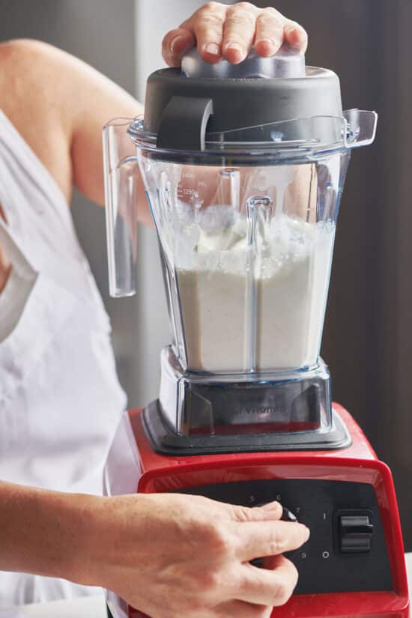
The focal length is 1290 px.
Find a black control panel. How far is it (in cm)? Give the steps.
Pixel: (329, 526)
Endpoints: (191, 487), (390, 572)
Apparent span = √((390 − 191)² + (572 − 487)²) = 216 px
Actual span ≈ 17.2 cm
Distance = focal length × actual span / apparent span = 1290 × 17.2 / 216 = 102.7 cm
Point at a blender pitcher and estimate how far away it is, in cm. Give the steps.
Pixel: (239, 237)
Endpoints: (233, 447), (236, 67)
Apparent span = √((236 − 233)² + (447 − 67)²) = 380 px
Actual span ≈ 30.9 cm
Distance = focal length × actual span / apparent span = 1290 × 30.9 / 380 = 104.9 cm
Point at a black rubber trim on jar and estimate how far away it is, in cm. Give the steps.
Pixel: (240, 441)
Endpoints: (146, 435), (351, 443)
Apparent span = √((351 − 146)² + (443 − 435)²) = 205 px
Actual span ≈ 16.6 cm
Distance = focal length × actual span / apparent span = 1290 × 16.6 / 205 = 104.5 cm
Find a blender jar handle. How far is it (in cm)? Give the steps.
Pixel: (120, 206)
Endpoints: (119, 117), (122, 296)
Apparent span = √((122 − 119)² + (296 − 117)²) = 179 px
Actual span ≈ 16.2 cm
Distance = focal length × actual span / apparent span = 1290 × 16.2 / 179 = 116.7 cm
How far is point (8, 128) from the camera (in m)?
1.47
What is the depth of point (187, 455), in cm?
103.2
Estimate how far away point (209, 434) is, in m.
1.05
